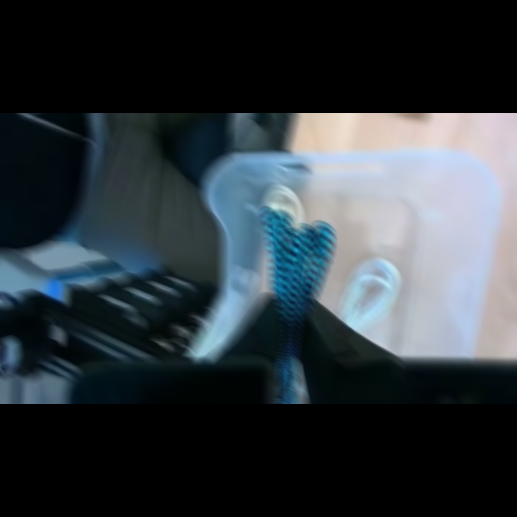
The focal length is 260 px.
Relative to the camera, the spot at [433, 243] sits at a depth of 7.2 in.
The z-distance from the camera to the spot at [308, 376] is 3.1 in.
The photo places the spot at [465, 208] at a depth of 6.9 in.
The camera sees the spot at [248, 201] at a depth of 7.6 in.
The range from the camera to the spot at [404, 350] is 7.9 in.
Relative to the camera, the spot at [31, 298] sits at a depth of 12.3 in.
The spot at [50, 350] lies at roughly 11.9 in from the camera.
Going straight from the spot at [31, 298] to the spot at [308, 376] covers 14.7 in.
